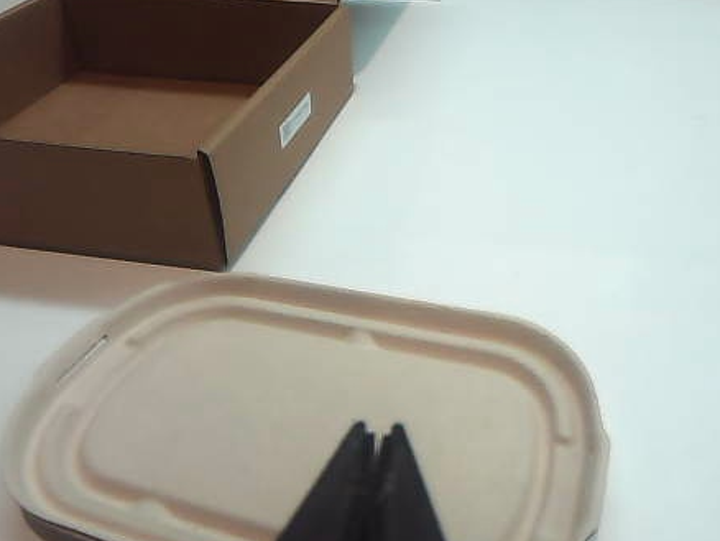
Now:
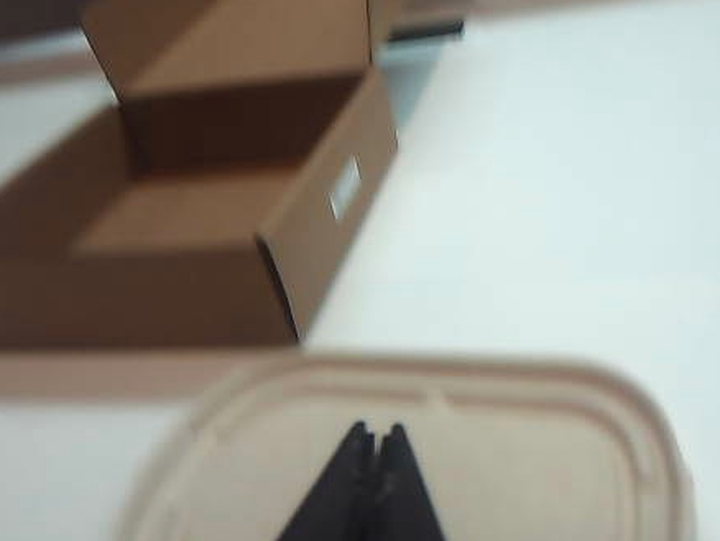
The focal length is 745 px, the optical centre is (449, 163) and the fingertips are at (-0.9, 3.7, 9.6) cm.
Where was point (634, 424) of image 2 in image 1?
[557, 384]
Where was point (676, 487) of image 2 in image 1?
[592, 447]
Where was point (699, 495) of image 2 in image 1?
[613, 456]
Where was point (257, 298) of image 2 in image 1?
[190, 215]
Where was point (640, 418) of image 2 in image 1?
[563, 379]
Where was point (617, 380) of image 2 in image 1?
[546, 343]
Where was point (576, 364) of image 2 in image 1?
[509, 323]
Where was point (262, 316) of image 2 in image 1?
[192, 234]
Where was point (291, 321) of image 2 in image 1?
[223, 243]
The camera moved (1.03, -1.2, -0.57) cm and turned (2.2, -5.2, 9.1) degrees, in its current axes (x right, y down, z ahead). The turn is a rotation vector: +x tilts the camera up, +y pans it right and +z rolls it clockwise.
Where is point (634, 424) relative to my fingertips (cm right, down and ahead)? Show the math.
Match in image 1: (557, 384)
Lens distortion: small
Without the rotation = (557, 384) rotated by (-2.2, 5.2, -9.1) degrees = (666, 394)
Parallax in x = 666 - 634 = 32 px
Pixels from centre = 666 - 449 = 217 px
Depth = (focal length * move right - pixels from centre * move ahead) / parallax = (745 * 1.03 - 217 * (-0.57)) / 32 = (767.35 - (-123.69)) / 32 = 891.04 / 32 = 27.8 cm
Right of the camera = (x - centre x) * depth / focal length = (634 - 449) * 27.8 / 745 = 6.9 cm
Down from the camera = (y - centre y) * depth / focal length = (424 - 163) * 27.8 / 745 = 9.7 cm
From the fingertips = (right, down, depth) - fingertips = (6.9, 9.7, 27.8) - (-0.9, 3.7, 9.6) = (7.8, 6.0, 18.2) cm
Would closing now pinch that exact spot? no
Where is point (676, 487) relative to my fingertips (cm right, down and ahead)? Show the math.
Match in image 1: (592, 447)
Lens distortion: small
Without the rotation = (592, 447) rotated by (-2.2, 5.2, -9.1) degrees = (714, 455)
Parallax in x = 714 - 676 = 38 px
Pixels from centre = 714 - 449 = 265 px
Depth = (focal length * move right - pixels from centre * move ahead) / parallax = (745 * 1.03 - 265 * (-0.57)) / 38 = (767.35 - (-151.05)) / 38 = 918.4 / 38 = 24.2 cm
Right of the camera = (x - centre x) * depth / focal length = (676 - 449) * 24.2 / 745 = 7.4 cm
Down from the camera = (y - centre y) * depth / focal length = (487 - 163) * 24.2 / 745 = 10.5 cm
From the fingertips = (right, down, depth) - fingertips = (7.4, 10.5, 24.2) - (-0.9, 3.7, 9.6) = (8.3, 6.8, 14.6) cm
Would closing now pinch that exact spot? no
